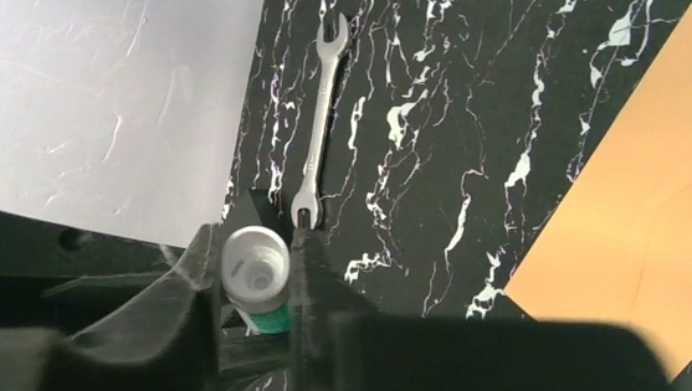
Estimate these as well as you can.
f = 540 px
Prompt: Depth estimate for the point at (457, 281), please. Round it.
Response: 0.44 m

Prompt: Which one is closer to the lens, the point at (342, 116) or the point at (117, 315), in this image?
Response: The point at (117, 315)

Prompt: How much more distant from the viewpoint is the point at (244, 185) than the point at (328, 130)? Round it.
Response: 0.11 m

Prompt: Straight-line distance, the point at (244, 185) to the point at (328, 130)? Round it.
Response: 0.17 m

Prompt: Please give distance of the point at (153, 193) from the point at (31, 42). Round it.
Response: 0.23 m

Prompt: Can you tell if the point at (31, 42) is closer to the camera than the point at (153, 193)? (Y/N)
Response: Y

